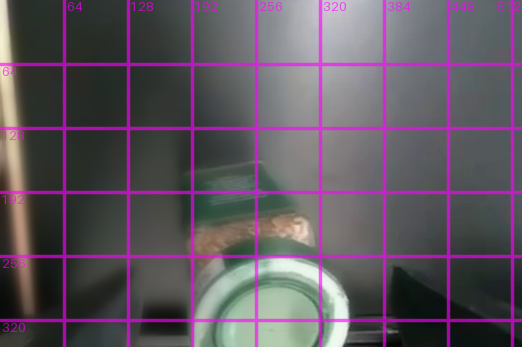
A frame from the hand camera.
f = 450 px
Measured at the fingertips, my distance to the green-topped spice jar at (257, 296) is 0.4 in.
